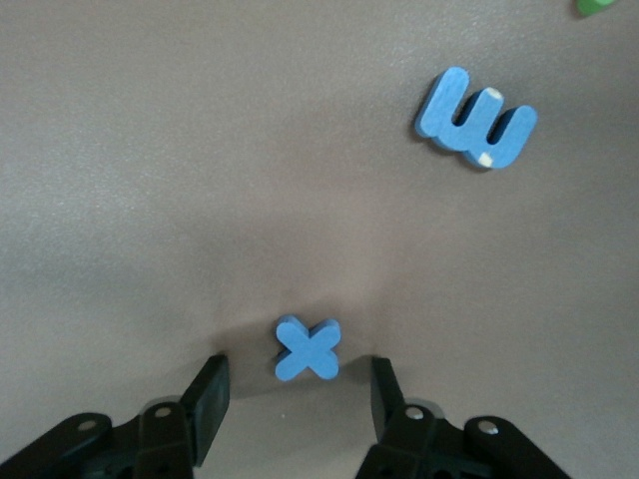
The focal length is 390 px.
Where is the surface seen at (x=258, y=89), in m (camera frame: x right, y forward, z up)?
(-0.022, 0.131, 0.053)

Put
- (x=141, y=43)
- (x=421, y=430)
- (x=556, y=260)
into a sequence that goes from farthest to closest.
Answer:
(x=556, y=260), (x=141, y=43), (x=421, y=430)

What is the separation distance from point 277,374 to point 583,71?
154mm

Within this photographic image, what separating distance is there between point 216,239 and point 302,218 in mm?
32

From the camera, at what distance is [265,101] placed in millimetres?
132

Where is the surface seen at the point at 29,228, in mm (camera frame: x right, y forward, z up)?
(-106, 139, 6)

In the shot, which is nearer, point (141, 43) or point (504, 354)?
point (141, 43)

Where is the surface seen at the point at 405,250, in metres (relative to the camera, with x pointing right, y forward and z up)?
(0.031, 0.145, -0.003)

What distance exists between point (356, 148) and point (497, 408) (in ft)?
0.399

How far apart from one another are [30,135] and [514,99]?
0.553 ft

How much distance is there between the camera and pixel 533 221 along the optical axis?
0.472 feet

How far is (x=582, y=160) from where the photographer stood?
140mm

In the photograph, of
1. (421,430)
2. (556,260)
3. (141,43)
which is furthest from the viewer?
(556,260)

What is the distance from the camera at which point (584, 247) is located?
14.7 cm

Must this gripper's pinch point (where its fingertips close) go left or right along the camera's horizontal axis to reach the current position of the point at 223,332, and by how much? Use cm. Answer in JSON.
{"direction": "left", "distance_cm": 2.8}

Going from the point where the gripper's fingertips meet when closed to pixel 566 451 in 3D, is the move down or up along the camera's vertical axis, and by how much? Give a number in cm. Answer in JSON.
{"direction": "down", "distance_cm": 2.8}

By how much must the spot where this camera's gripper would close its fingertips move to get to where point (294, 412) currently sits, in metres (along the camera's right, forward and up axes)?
(-0.001, -0.007, -0.007)

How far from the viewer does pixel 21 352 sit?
0.149 meters

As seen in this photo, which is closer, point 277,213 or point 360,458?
point 277,213

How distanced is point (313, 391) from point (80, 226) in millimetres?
108

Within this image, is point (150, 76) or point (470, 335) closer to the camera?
point (150, 76)

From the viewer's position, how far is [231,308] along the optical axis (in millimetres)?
147

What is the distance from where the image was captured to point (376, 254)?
5.69 inches

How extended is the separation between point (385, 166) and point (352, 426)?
0.106 meters

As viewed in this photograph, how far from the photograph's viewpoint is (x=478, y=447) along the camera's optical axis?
0.099 m

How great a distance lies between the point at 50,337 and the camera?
0.485 ft

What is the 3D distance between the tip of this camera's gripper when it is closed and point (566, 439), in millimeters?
117
